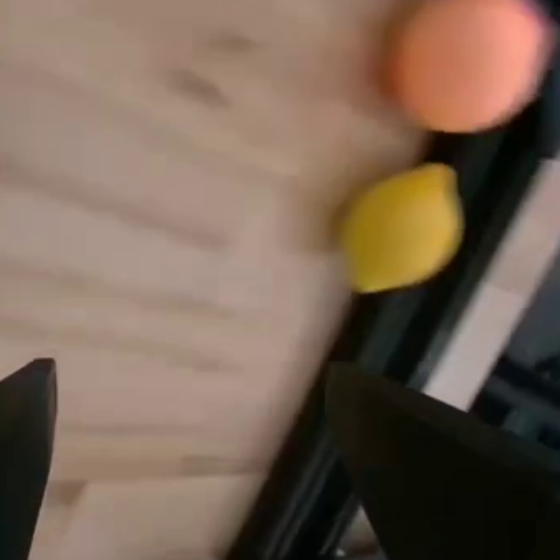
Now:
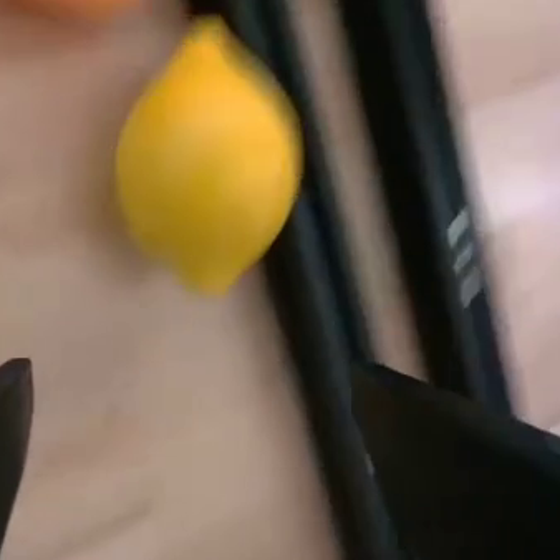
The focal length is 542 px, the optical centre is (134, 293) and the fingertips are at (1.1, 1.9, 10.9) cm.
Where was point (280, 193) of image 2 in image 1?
[429, 267]
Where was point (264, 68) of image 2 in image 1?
[461, 205]
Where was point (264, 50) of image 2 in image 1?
[460, 197]
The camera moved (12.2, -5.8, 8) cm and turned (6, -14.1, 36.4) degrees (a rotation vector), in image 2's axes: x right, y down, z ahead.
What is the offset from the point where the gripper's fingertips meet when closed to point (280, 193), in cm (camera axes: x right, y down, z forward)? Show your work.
In image 1: (429, 267)
Lens distortion: small
Corrected for the turn = (429, 267) rotated by (-6, 14.1, -36.4) degrees = (543, 79)
Shift in x = 543 - 280 = 263 px
Pixels from centre = 543 - 134 = 409 px
Depth = (focal length * move right - pixels from centre * move ahead) / shift = (542 * 12.2 - 409 * 8) / 263 = (6612.4 - 3272) / 263 = 3340.4 / 263 = 12.7 cm
Right of the camera = (x - centre x) * depth / focal length = (280 - 134) * 12.7 / 542 = 3.4 cm
Down from the camera = (y - centre y) * depth / focal length = (193 - 293) * 12.7 / 542 = -2.3 cm
From the fingertips = (right, down, depth) - fingertips = (3.4, -2.3, 12.7) - (1.1, 1.9, 10.9) = (2.3, -4.2, 1.8) cm
Between the fingers? no
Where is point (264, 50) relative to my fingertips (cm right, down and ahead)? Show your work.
In image 1: (460, 197)
Lens distortion: small
Corrected for the turn = (460, 197) rotated by (-6, 14.1, -36.4) degrees = (519, -3)
Shift in x = 519 - 264 = 255 px
Pixels from centre = 519 - 134 = 385 px
Depth = (focal length * move right - pixels from centre * move ahead) / shift = (542 * 12.2 - 385 * 8) / 255 = (6612.4 - 3080) / 255 = 3532.4 / 255 = 13.9 cm
Right of the camera = (x - centre x) * depth / focal length = (264 - 134) * 13.9 / 542 = 3.3 cm
Down from the camera = (y - centre y) * depth / focal length = (50 - 293) * 13.9 / 542 = -6.2 cm
From the fingertips = (right, down, depth) - fingertips = (3.3, -6.2, 13.9) - (1.1, 1.9, 10.9) = (2.2, -8.1, 3.0) cm
Between the fingers? no
